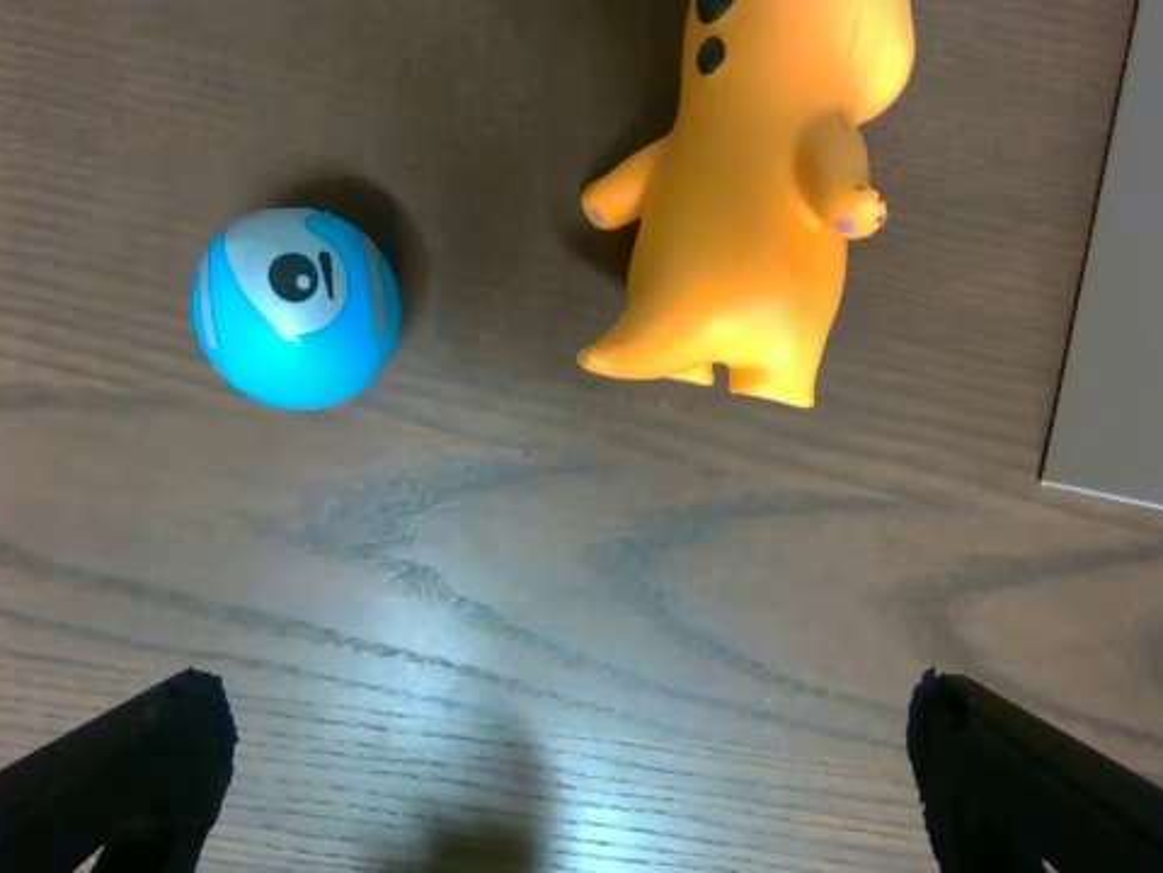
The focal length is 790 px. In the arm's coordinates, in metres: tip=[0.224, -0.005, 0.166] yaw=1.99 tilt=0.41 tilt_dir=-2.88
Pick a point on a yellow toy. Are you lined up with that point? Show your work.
Yellow toy: pixel (752, 207)
Spot straight below the gripper: (526, 507)
Gap right in the image ~ 0.058 m
Gap up in the image ~ 0.089 m
Image right, in the arm's axes = (cos(yaw), sin(yaw)) = (cos(1.99), sin(1.99)) = (-0.407, 0.913)
Image up, in the arm's axes = (-sin(yaw), cos(yaw)) = (-0.913, -0.407)
Move = gap right * image right + gap up * image up = 0.058 * (-0.407, 0.913) + 0.089 * (-0.913, -0.407) = (-0.105, 0.017) m
New position = tip + move = (0.224, -0.005) + (-0.105, 0.017) = (0.119, 0.012) m
Distance to move = sqrt((-0.105)**2 + 0.017**2) = 0.106 m
Lined up (within 0.02 m)? 0.106 >= 0.02, so no
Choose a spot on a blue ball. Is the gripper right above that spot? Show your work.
Blue ball: pixel (296, 306)
Spot straight below the gripper: (526, 507)
Gap right in the image ~ -0.062 m
Gap up in the image ~ 0.062 m
Image right, in the arm's axes = (cos(yaw), sin(yaw)) = (cos(1.99), sin(1.99)) = (-0.407, 0.913)
Image up, in the arm's axes = (-sin(yaw), cos(yaw)) = (-0.913, -0.407)
Move = gap right * image right + gap up * image up = -0.062 * (-0.407, 0.913) + 0.062 * (-0.913, -0.407) = (-0.031, -0.082) m
New position = tip + move = (0.224, -0.005) + (-0.031, -0.082) = (0.193, -0.087) m
Distance to move = sqrt((-0.031)**2 + (-0.082)**2) = 0.088 m
Lined up (within 0.02 m)? 0.088 >= 0.02, so no
